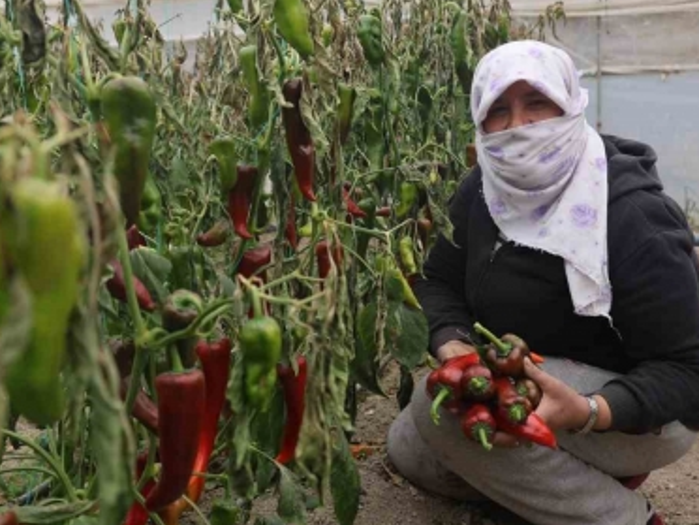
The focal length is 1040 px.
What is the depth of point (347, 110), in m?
1.846
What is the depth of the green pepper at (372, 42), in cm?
214.6
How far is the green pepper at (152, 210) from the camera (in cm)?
156.5
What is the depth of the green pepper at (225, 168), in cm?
171.6
